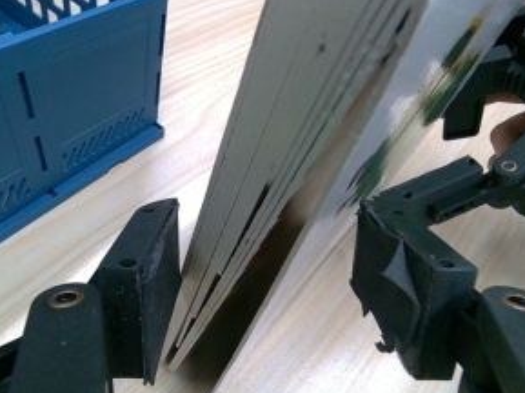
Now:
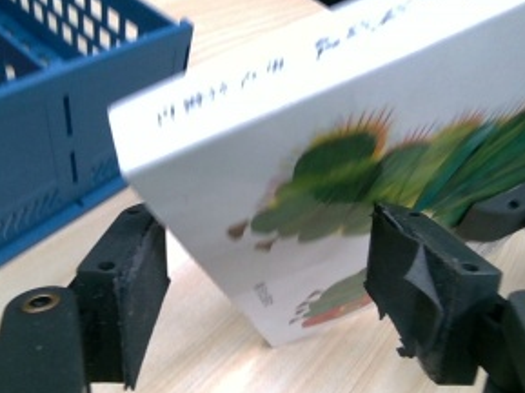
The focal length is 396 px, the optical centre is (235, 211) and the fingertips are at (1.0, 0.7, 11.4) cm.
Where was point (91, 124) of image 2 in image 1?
[56, 105]
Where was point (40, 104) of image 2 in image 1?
out of view
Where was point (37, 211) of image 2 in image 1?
[3, 203]
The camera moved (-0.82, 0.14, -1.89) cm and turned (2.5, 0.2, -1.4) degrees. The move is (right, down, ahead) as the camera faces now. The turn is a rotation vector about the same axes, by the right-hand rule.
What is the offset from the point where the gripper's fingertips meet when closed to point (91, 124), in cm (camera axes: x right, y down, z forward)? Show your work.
In image 1: (56, 105)
Lens distortion: small
Without the rotation = (56, 105) rotated by (-2.5, -0.2, 1.4) degrees = (59, 119)
Shift in x = 59 − 91 = -32 px
Pixels from centre = 59 − 235 = -176 px
Depth = (focal length × move right − pixels from centre × move ahead) ÷ shift = (396 × (-0.82) − (-176) × (-1.89)) ÷ (-32) = (-324.72 − 332.64) ÷ (-32) = -657.36 ÷ (-32) = 20.5 cm
Right of the camera = (x − centre x) × depth ÷ focal length = (91 − 235) × 20.5 ÷ 396 = -7.5 cm
Down from the camera = (y − centre y) × depth ÷ focal length = (124 − 211) × 20.5 ÷ 396 = -4.5 cm
From the fingertips = (right, down, depth) − fingertips = (-7.5, -4.5, 20.5) − (1.0, 0.7, 11.4) = (-8.5, -5.2, 9.1) cm
Between the fingers? no
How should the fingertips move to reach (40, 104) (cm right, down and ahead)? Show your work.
In image 1: out of view, so can't triangulate
Depth by eye ≈ 16.9 cm
Right of the camera = (x − centre x) × depth ÷ focal length = (40 − 235) × 16.9 ÷ 396 = -8.3 cm
Down from the camera = (y − centre y) × depth ÷ focal length = (104 − 211) × 16.9 ÷ 396 = -4.6 cm
From the fingertips = (right, down, depth) − fingertips = (-8.3, -4.6, 16.9) − (1.0, 0.7, 11.4) = (-9.3, -5.3, 5.5) cm
Between the fingers? no
